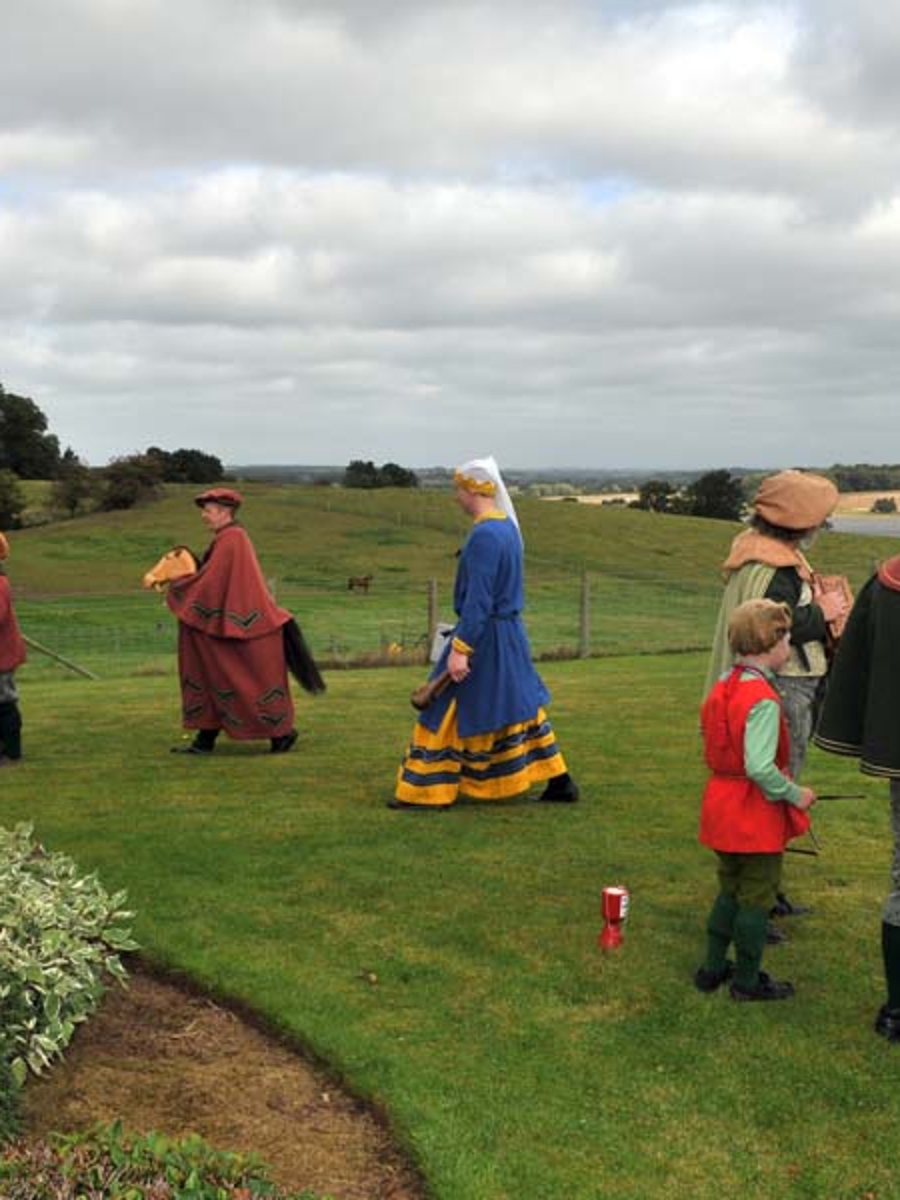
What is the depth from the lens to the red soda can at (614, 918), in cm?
610.2
